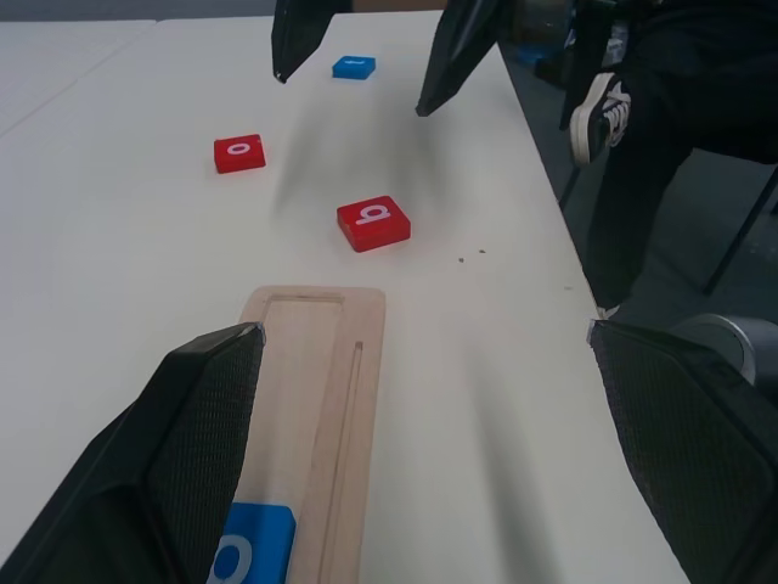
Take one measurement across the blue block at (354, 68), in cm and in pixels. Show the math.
Actual size ≈ 3.7 cm
Edge pixels: (332, 68), (375, 68)
Size in pixels = 375 - 332 = 43 px
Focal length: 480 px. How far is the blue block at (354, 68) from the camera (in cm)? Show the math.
Distance = focal length · actual size / size in pixels = 480 · 3.7 / 43 = 41.3 cm
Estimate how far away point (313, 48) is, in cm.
21.9
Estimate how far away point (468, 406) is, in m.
0.172
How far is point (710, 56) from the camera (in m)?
0.815
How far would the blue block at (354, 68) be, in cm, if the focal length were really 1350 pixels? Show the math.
Distance = focal length · actual size / size in pixels = 1350 · 3.7 / 43 = 116.2 cm
